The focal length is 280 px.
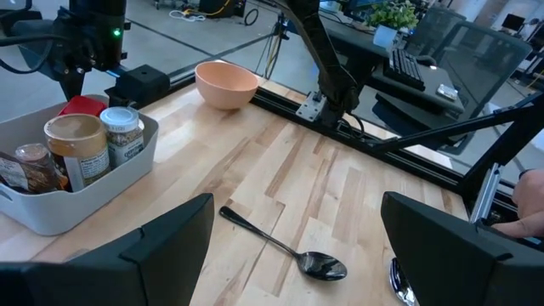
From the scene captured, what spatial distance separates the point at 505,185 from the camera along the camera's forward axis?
2.370 ft

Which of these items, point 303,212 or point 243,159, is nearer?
point 303,212

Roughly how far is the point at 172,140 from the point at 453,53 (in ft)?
8.114

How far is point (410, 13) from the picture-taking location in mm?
961

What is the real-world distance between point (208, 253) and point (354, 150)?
0.448m

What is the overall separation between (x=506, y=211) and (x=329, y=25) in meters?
0.841

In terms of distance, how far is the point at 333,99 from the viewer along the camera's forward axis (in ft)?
2.135

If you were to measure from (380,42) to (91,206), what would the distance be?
1.059m

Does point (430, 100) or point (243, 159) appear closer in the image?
point (243, 159)

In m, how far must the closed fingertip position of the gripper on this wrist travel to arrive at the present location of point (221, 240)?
0.307

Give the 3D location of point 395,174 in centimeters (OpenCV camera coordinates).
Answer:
(28.4, 4.5, 64.4)

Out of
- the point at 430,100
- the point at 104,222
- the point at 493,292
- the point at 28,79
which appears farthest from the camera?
the point at 28,79

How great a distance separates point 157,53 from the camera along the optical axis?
9.647 feet

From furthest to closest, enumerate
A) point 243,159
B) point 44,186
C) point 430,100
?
point 430,100, point 243,159, point 44,186

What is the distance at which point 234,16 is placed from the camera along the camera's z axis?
16.265 feet

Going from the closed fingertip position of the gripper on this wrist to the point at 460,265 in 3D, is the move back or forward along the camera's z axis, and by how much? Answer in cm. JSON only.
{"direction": "back", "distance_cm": 4.2}

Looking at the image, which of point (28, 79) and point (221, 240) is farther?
point (28, 79)

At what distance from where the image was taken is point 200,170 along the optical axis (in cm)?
48.2

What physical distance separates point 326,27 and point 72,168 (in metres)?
0.998

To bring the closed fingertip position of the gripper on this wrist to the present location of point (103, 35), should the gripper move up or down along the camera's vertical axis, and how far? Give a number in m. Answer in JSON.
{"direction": "up", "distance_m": 0.165}

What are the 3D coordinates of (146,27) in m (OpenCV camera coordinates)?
(-1.614, -1.615, 3.446)

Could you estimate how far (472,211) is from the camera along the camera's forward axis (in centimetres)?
60.0

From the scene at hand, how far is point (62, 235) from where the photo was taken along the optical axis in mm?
332

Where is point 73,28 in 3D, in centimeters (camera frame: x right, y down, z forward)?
(-23.6, -14.9, 32.0)

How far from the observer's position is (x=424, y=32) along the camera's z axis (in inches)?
109.04

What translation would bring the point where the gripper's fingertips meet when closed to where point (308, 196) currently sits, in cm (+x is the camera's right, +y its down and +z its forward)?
(5.1, 5.6, 39.5)

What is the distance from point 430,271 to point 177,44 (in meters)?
3.667
